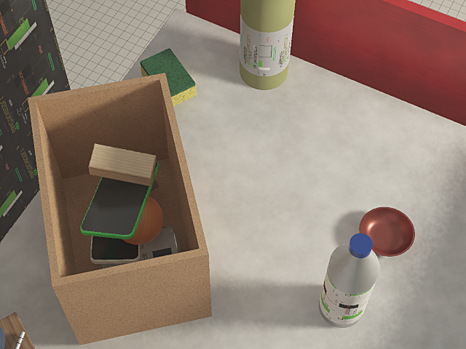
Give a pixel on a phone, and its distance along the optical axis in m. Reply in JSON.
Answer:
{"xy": [116, 208], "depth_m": 1.148}

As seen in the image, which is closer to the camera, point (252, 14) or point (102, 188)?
point (102, 188)

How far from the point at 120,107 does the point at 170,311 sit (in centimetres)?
31.2

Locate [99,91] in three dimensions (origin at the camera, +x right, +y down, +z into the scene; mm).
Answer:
(-193, -120, 1175)

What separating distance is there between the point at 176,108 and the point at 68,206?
10.23 inches

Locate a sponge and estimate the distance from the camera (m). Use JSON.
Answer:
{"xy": [174, 75], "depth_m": 1.417}

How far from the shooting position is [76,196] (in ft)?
4.363

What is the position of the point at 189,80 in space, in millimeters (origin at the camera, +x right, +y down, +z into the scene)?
(-75, -164, 1412)

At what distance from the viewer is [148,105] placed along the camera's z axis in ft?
4.037

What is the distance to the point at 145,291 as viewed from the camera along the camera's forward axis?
1.092m

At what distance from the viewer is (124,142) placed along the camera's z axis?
1.299 metres

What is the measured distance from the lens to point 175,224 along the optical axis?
130.5cm

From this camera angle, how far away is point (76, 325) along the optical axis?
3.729ft

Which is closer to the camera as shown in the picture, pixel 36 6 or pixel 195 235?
pixel 195 235

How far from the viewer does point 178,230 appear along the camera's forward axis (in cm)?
129.9

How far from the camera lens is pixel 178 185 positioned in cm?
125.3

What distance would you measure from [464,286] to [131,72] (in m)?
0.682

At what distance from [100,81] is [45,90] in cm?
40.2

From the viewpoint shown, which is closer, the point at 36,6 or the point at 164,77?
the point at 164,77
